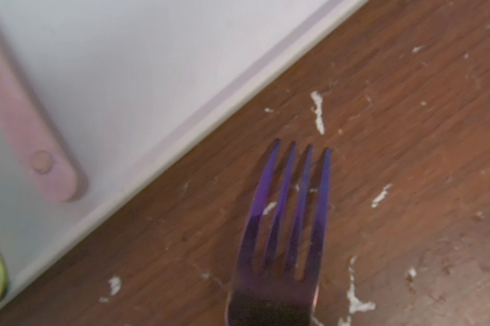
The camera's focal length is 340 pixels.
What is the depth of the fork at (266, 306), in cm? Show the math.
Physical size ≈ 2.5 cm
Edges: (229, 298), (310, 317)
Size in the image = √((310 − 229)² + (317 − 298)²) = 83 px
Depth = focal length × physical size / size in the image = 340 × 2.5 / 83 = 10.2 cm
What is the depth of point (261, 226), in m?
0.107
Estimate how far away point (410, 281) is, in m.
0.109
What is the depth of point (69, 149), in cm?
11.0
